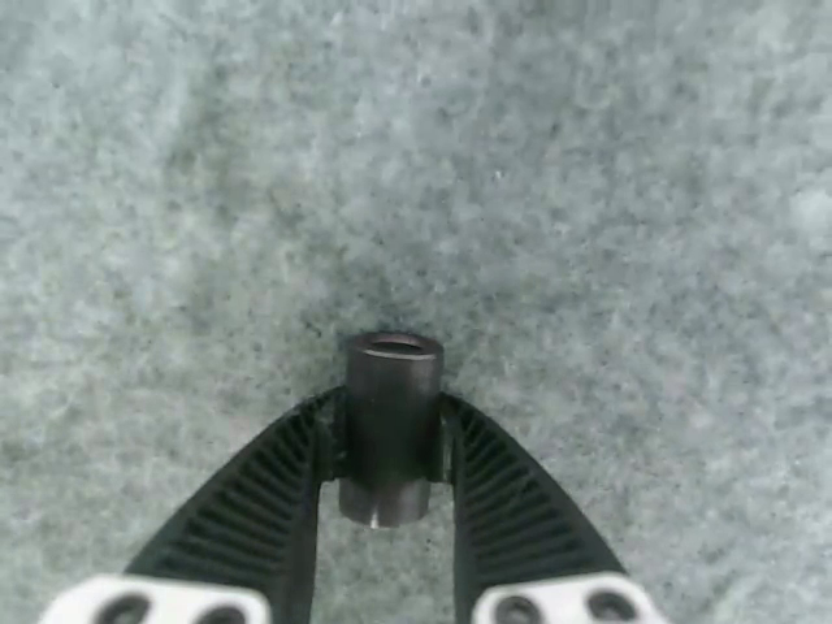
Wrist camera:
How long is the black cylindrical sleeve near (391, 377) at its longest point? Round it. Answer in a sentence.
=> I'd put the black cylindrical sleeve near (391, 377) at 0.04 m.
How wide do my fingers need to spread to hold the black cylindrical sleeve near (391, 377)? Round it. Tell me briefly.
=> Probably around 0.02 m.
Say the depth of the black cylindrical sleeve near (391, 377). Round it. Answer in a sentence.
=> I'd estimate 0.11 m.
